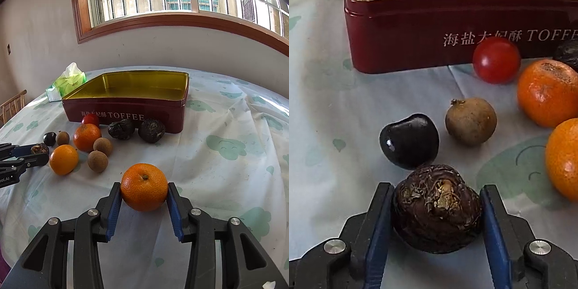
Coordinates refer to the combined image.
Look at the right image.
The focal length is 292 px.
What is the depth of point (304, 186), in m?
0.126
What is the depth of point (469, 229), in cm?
10.4
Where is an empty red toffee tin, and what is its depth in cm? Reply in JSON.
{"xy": [482, 32], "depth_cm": 18.1}
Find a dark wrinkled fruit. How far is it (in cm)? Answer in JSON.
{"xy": [437, 212], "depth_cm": 10.1}
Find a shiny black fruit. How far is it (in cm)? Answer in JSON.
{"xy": [409, 138], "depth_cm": 13.0}
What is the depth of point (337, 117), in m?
0.157
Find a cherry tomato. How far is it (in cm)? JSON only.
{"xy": [496, 60], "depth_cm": 16.9}
